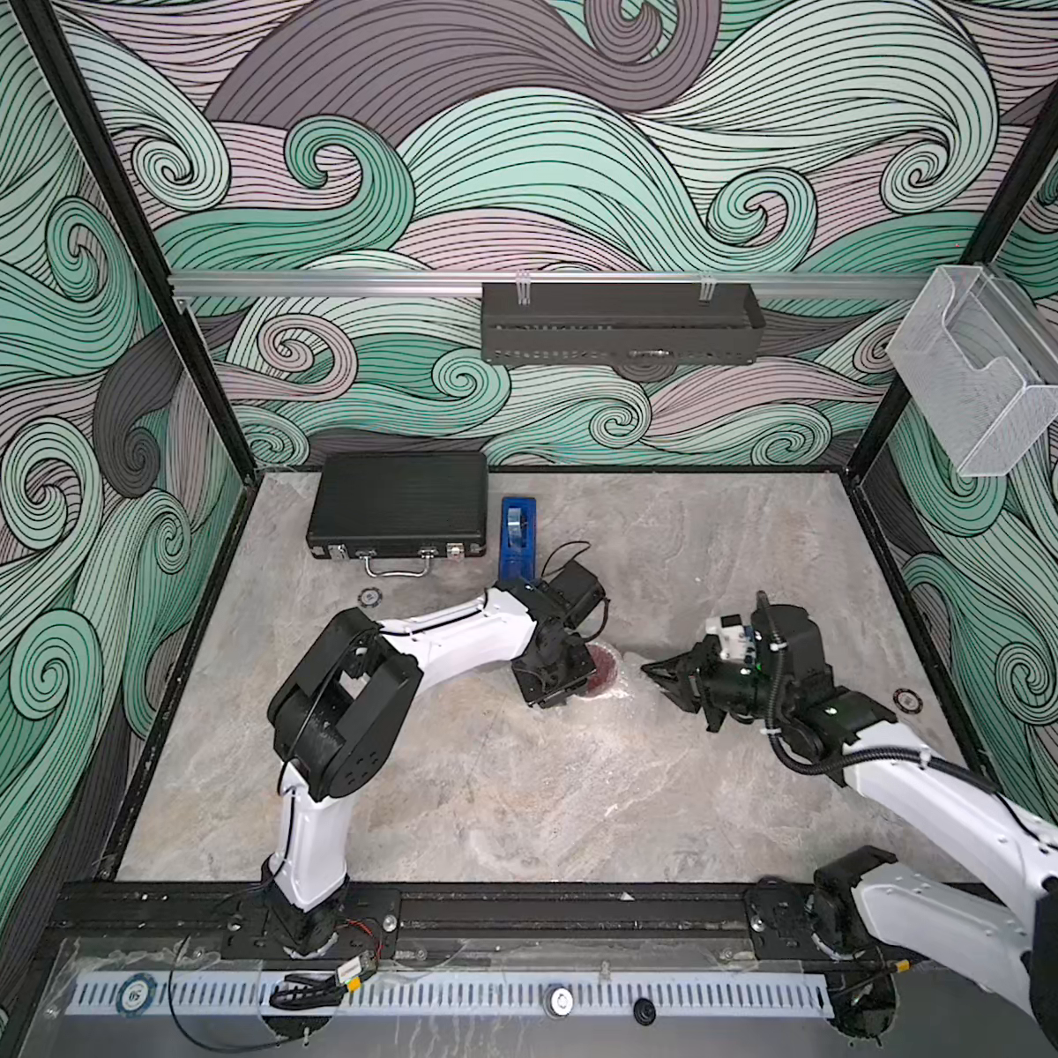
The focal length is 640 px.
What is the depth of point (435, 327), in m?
1.056
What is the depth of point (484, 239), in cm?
95.4
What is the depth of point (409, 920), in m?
0.759
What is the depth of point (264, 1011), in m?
0.706
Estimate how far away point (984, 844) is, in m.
0.468
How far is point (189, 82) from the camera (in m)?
0.780
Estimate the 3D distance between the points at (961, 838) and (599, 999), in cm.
43.8
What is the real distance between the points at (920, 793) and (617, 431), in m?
0.824
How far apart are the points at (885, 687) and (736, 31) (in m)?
0.885
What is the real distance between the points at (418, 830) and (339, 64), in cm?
95.4
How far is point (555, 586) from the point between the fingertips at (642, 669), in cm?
16.6
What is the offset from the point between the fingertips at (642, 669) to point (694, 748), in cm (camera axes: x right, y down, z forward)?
8.7, 12.7, 7.7
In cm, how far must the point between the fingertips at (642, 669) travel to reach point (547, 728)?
18.5
